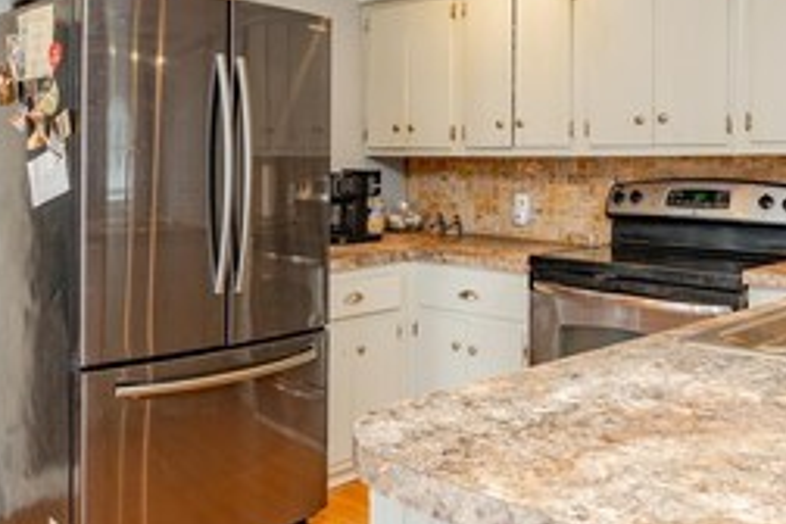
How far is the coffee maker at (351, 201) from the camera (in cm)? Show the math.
Edges: (355, 168), (355, 243)
True span ≈ 34.1 cm
Span in pixels = 243 - 168 = 75 px
Focal length ≈ 890 px
Distance = focal length * true span / span in pixels = 890 * 34.1 / 75 = 404.7 cm
